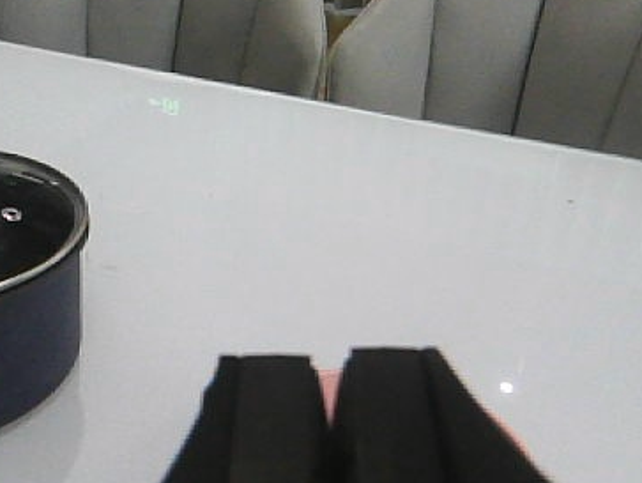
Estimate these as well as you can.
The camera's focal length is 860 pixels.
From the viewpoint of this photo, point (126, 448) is 45.8 centimetres away.
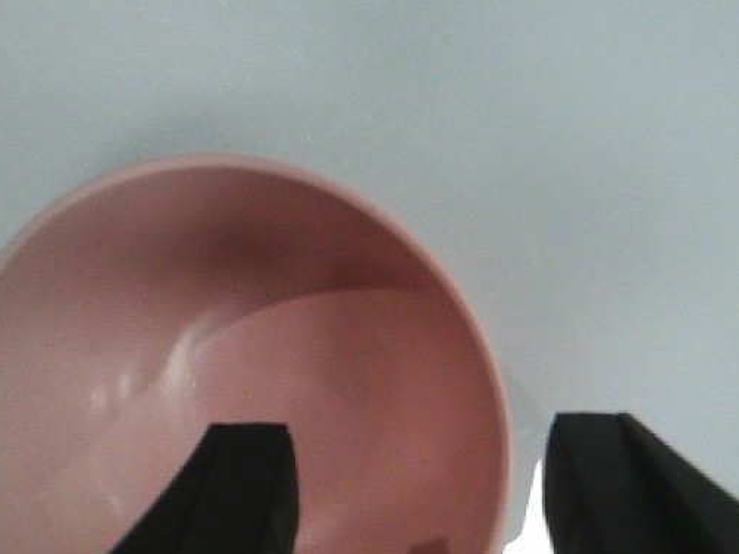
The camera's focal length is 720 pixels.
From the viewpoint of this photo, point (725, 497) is 8.2 centimetres away.
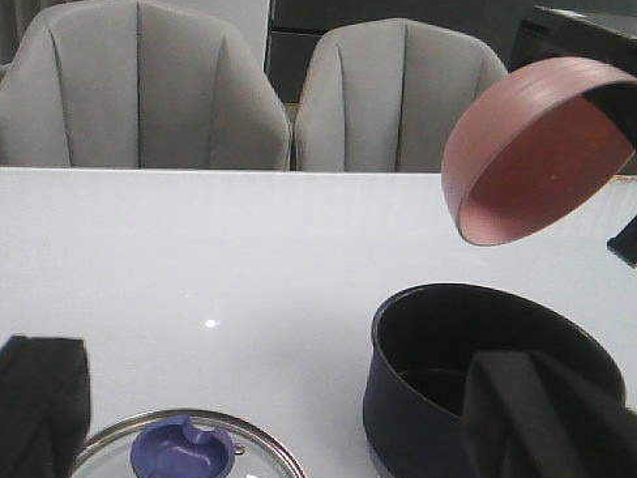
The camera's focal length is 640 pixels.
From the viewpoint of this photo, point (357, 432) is 48.8 centimetres away.
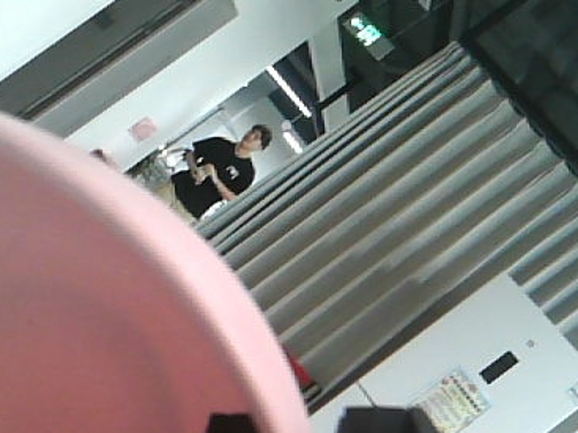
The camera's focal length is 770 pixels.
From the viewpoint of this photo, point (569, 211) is 242.7 centimetres away.
